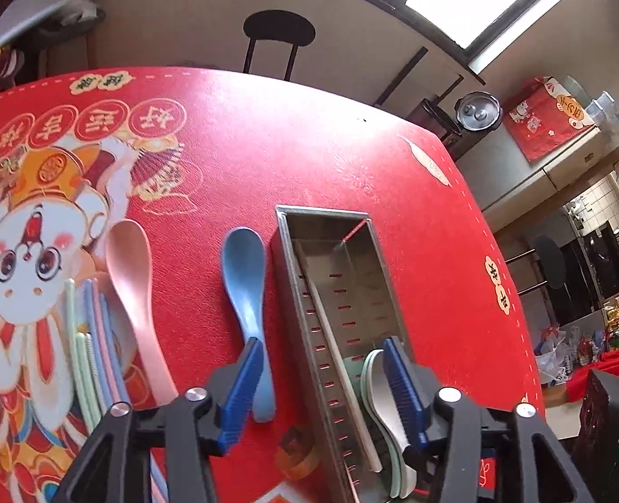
Prompt: the depth at point 333,467 in cm?
Response: ~14.3 cm

Prompt: How far do you reckon point 254,425 is from point 333,467 in cm?
Response: ~6.4 cm

Prompt: What's the range from the camera to point 248,118 in cm?
Response: ~31.9 cm

Prompt: Let me know the depth of point 529,302. Give it in cm.
Response: ~224.4 cm

Prompt: Which of these two is further from the camera: point 254,425, point 270,298?
Response: point 270,298

Prompt: How far away from the viewer does point 232,157 sit in cm?
Response: ~27.5 cm

Prompt: Say the depth of point 442,256. Give it in cm.
Response: ~36.0 cm

